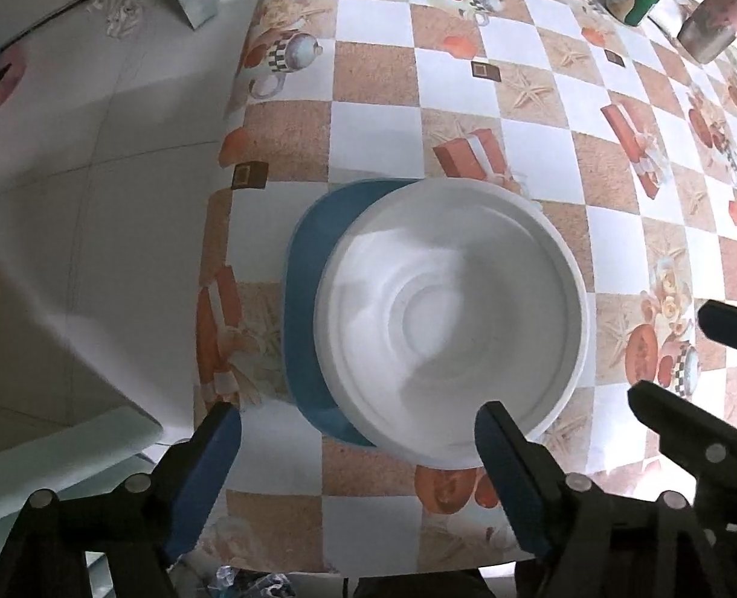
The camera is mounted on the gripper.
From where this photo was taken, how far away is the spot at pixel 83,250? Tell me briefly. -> I'd estimate 78.0 cm.
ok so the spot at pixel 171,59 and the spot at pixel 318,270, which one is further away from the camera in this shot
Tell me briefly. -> the spot at pixel 171,59
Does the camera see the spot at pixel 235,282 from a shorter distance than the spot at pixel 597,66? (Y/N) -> Y
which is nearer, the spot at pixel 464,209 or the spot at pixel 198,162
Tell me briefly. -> I'd say the spot at pixel 464,209.
